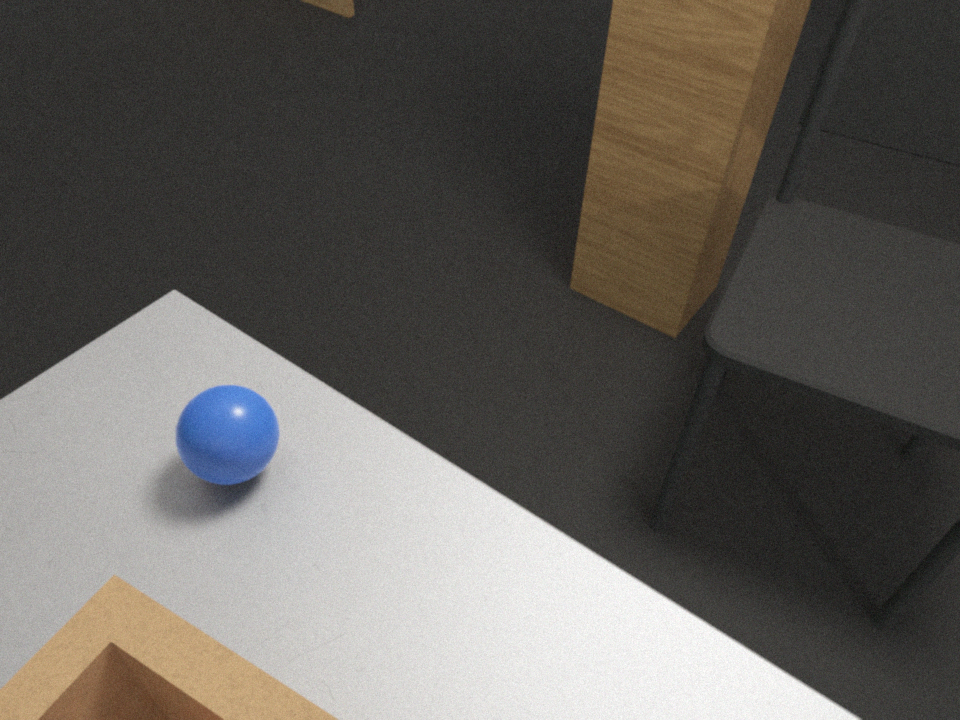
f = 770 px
The estimated distance from the ball near x=227, y=434 to the surface at x=324, y=714 is 13.4 cm.
From the look of it, the surface at x=694, y=465 is 145.5 cm from the camera.
The distance from the camera to the surface at x=303, y=249 is 186.9 cm.
Going straight from the surface at x=134, y=31 to the surface at x=303, y=249 covers 141.7 cm.
